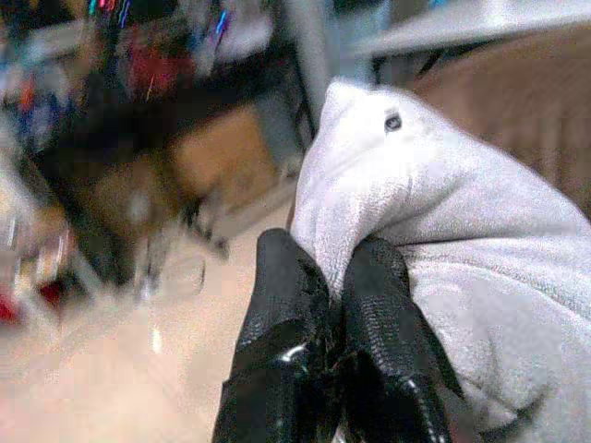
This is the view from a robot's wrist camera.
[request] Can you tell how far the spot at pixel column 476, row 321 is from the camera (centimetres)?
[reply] Looks like 7.9 centimetres.
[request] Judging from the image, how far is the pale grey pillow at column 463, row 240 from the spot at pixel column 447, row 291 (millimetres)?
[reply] 20 millimetres
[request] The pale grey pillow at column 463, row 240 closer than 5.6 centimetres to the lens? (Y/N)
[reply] N.
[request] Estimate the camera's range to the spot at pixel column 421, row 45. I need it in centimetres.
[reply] Roughly 81.9 centimetres.
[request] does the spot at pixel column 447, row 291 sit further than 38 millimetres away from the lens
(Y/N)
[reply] Y.
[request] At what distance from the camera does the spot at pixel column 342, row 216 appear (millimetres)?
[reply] 87 millimetres, roughly.
